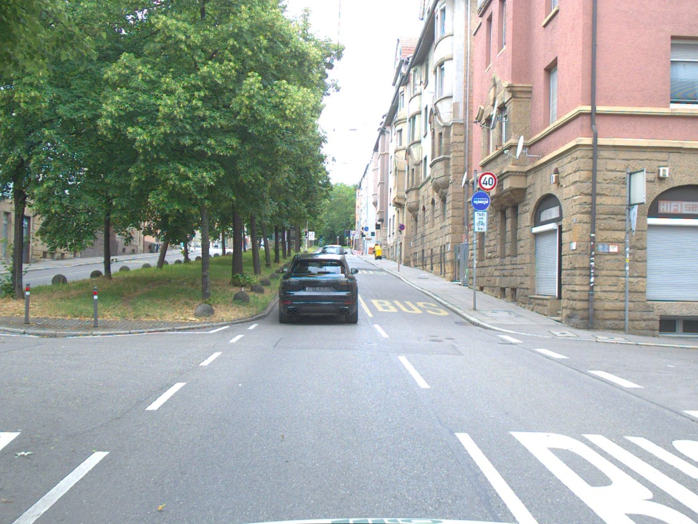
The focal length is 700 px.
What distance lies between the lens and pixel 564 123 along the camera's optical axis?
19889 millimetres

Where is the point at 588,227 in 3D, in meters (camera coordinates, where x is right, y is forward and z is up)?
(6.25, 18.40, 0.86)

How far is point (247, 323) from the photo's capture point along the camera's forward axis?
17.7m

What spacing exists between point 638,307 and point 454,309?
20.1ft

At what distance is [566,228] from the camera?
19.5m

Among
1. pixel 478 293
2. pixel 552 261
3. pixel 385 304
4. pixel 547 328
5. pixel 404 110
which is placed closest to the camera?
pixel 547 328

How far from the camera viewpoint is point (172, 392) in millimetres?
8005

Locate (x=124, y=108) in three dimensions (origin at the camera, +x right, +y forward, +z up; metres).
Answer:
(-5.17, 16.20, 3.37)

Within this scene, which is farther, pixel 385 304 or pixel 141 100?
pixel 385 304

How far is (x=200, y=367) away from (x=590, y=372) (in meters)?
5.83

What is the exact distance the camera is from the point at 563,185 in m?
19.7

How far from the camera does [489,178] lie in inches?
881

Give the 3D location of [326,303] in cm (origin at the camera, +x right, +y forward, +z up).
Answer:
(-51, 1647, -93)

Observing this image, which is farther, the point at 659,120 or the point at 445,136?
the point at 445,136

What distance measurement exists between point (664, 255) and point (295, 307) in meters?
9.96

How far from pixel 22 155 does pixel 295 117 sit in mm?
6624

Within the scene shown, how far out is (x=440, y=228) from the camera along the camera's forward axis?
41.0m

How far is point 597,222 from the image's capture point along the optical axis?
18376 mm

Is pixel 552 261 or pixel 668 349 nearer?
pixel 668 349

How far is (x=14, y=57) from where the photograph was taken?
4586 mm

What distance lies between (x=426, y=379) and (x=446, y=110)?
3076 cm

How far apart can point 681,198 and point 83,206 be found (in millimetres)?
15462

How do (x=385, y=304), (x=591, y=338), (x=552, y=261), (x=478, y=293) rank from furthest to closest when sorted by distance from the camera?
1. (x=478, y=293)
2. (x=385, y=304)
3. (x=552, y=261)
4. (x=591, y=338)
